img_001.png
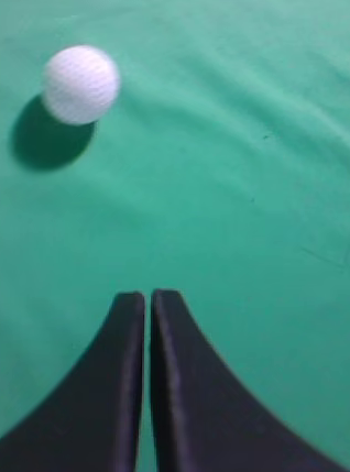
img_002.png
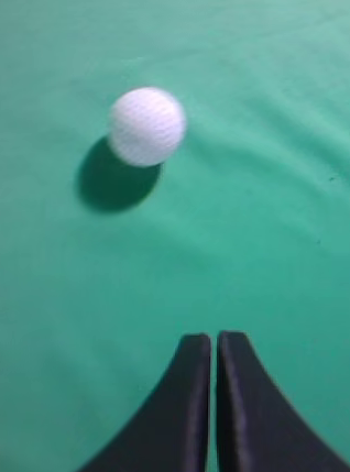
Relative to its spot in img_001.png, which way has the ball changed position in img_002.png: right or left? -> Right
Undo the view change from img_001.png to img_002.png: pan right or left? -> Right
